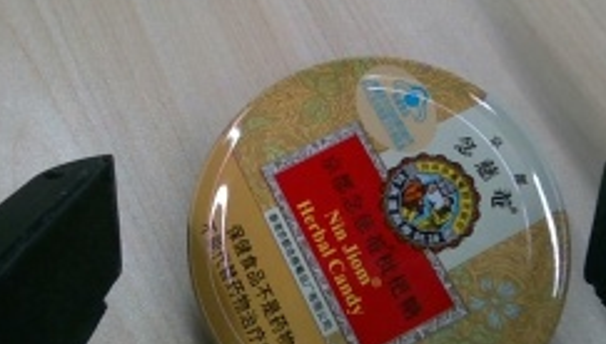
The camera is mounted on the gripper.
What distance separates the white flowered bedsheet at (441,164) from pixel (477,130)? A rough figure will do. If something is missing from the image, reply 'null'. null
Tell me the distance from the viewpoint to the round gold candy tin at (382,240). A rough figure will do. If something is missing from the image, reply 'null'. About 0.10 m
